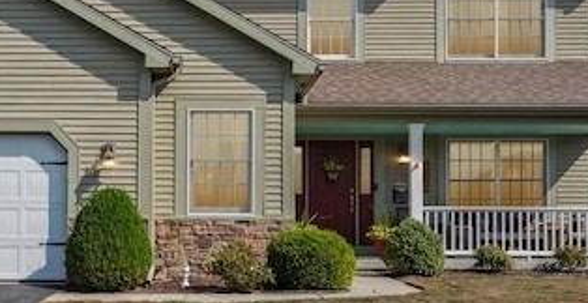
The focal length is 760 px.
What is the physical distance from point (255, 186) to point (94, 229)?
2734 millimetres

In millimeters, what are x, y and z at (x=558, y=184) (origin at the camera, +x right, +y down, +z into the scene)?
(5202, 613, 16385)

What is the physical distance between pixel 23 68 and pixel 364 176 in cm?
762

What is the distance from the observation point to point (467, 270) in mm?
14441

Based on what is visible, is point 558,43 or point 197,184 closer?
point 197,184

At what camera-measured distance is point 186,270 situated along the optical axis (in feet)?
38.9

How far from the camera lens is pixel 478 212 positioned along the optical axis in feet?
48.4

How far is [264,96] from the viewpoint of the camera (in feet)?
40.4

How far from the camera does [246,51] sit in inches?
486

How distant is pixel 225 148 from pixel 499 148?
21.5ft

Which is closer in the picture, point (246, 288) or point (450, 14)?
point (246, 288)

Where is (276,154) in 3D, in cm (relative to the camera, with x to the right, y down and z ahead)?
(-30, 4, 1233)

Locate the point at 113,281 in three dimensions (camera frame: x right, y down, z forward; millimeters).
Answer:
(-2575, 1862, 10818)

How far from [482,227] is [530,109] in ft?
8.69

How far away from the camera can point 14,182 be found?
11395mm

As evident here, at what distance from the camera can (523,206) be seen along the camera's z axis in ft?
53.3

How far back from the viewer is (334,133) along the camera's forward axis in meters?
15.8

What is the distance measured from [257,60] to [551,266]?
659cm

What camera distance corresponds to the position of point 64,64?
1136 centimetres

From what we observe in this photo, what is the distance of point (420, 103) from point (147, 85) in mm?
5159

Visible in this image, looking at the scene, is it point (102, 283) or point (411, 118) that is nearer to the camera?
point (102, 283)
